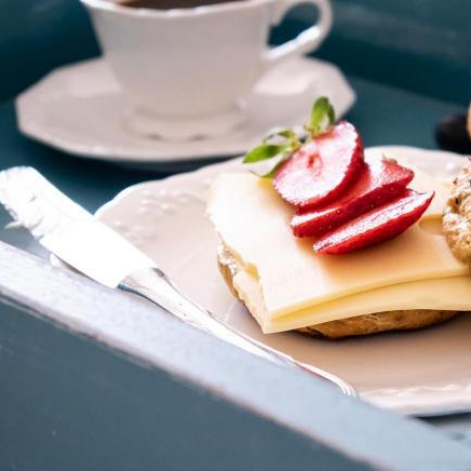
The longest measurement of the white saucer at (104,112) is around 15.5 cm.
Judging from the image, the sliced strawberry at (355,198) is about 4.8 cm long.
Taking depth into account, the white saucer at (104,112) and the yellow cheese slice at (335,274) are 28.6 cm apart.
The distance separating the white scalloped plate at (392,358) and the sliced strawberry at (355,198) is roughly 6.6 cm.
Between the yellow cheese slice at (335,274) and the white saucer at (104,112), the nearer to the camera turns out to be the yellow cheese slice.
